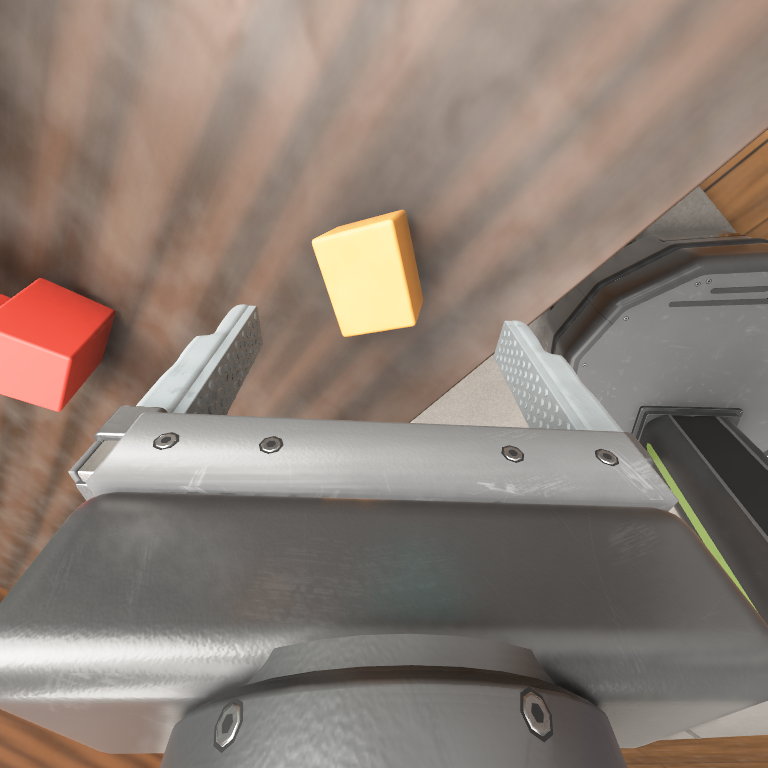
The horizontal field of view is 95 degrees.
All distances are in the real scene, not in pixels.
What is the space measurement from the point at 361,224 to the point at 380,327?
0.05 metres

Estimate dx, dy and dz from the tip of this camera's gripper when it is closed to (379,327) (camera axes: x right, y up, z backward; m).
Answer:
(-0.001, 0.004, -0.014)

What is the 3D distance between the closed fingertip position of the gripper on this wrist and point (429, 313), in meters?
0.06

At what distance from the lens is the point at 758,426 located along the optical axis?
0.72m

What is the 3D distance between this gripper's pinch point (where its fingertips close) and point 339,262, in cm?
3.8

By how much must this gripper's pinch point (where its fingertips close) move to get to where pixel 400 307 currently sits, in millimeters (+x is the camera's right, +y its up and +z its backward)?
(9, 13, -6)

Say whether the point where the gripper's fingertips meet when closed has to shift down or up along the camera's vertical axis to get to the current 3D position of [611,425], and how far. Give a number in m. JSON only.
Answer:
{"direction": "down", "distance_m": 0.036}

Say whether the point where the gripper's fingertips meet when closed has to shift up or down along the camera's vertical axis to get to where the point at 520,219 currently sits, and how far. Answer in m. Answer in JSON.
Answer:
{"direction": "up", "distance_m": 0.057}

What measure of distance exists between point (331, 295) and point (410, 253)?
0.151 ft

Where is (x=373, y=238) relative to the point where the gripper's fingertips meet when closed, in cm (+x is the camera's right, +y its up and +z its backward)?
(-0.4, 4.0, 0.8)

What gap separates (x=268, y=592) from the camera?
4.8cm

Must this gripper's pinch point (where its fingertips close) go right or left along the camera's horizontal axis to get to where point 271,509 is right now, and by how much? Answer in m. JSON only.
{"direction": "left", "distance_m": 0.018}

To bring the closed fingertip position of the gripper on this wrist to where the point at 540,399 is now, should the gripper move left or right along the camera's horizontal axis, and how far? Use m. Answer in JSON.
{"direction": "right", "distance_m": 0.056}

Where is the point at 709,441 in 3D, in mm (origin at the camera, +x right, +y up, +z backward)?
(611, -108, -654)

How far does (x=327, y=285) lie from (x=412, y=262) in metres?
0.05

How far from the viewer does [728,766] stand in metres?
2.18

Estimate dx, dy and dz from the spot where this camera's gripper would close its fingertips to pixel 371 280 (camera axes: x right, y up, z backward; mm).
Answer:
(-5, 25, -2)

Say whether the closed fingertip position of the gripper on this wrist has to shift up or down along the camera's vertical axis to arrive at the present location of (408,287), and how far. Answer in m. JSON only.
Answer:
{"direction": "up", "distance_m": 0.021}

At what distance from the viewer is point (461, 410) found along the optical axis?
1145 millimetres

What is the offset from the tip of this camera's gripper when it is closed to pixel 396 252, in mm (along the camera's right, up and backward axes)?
(7, 34, 7)
